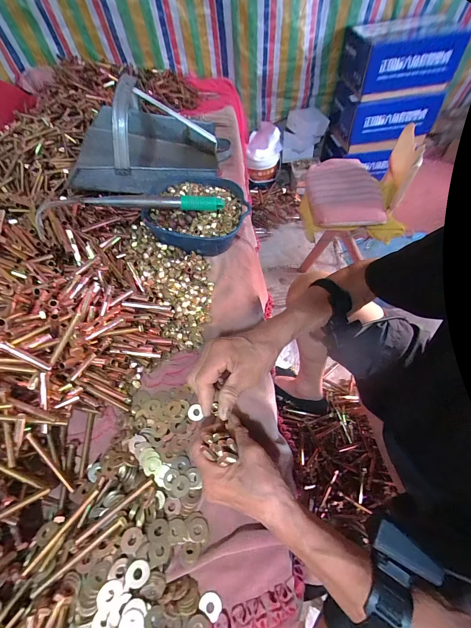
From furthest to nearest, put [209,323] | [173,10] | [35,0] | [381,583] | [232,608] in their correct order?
[173,10]
[35,0]
[209,323]
[232,608]
[381,583]

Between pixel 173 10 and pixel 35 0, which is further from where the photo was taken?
pixel 173 10

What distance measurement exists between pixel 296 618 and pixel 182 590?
0.432ft

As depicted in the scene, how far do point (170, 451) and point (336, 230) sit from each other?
3.077ft

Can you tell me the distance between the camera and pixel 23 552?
321 mm

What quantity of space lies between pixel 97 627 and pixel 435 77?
196.7 centimetres

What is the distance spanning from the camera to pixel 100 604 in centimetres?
28.7

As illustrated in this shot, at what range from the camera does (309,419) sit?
0.798m

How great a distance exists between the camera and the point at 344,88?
4.849ft

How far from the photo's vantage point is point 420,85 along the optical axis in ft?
4.088

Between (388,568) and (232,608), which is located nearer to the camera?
(388,568)

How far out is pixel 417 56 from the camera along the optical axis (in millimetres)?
1170

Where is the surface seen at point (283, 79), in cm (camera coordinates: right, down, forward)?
(25.4, -123.4, 147.1)

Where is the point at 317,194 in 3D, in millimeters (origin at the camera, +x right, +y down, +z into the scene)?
(303, -441, 1018)

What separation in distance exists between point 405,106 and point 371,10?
0.466m

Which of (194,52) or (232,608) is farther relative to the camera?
(194,52)

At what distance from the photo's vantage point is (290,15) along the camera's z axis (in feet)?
4.277

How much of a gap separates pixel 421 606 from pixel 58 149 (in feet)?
3.815

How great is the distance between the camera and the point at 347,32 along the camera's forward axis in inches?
52.91

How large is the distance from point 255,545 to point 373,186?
1.156 metres

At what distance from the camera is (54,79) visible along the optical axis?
1004 mm

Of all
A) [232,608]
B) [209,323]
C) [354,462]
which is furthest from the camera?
[354,462]

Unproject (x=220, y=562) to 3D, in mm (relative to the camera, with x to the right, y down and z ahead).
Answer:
(-18, 306, 330)
